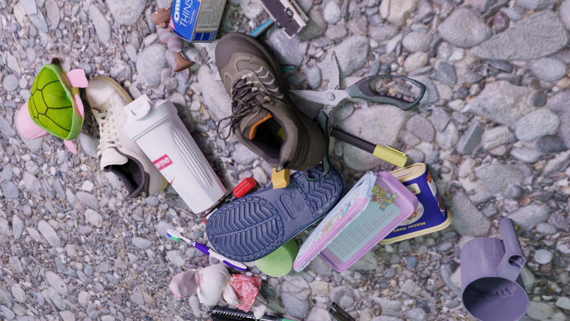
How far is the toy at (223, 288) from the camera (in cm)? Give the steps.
Edge pixels: (171, 277), (266, 301)
Physical span parallel to the image plane ≈ 19.4 cm
Span in the image = √((266 - 171)² + (301 - 277)²) = 98 px
Focal length ≈ 410 px
Distance from the camera = focal length · physical span / span in the image = 410 · 19.4 / 98 = 81.2 cm
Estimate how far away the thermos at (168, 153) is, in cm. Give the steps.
Edge pixels: (135, 99), (208, 208)
Physical span parallel to the image plane ≈ 23.2 cm
Span in the image = √((208 - 135)² + (208 - 99)²) = 131 px
Distance from the camera = focal length · physical span / span in the image = 410 · 23.2 / 131 = 72.6 cm
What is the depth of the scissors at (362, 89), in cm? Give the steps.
Edge pixels: (289, 90), (405, 163)
Physical span parallel to the image plane ≈ 20.4 cm
Span in the image = √((405 - 289)² + (163 - 90)²) = 137 px
Distance from the camera = focal length · physical span / span in the image = 410 · 20.4 / 137 = 61.1 cm
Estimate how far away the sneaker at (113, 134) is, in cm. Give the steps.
Edge pixels: (92, 77), (143, 198)
Physical span parallel to the image plane ≈ 23.9 cm
Span in the image = √((143 - 92)² + (198 - 77)²) = 131 px
Distance from the camera = focal length · physical span / span in the image = 410 · 23.9 / 131 = 74.8 cm
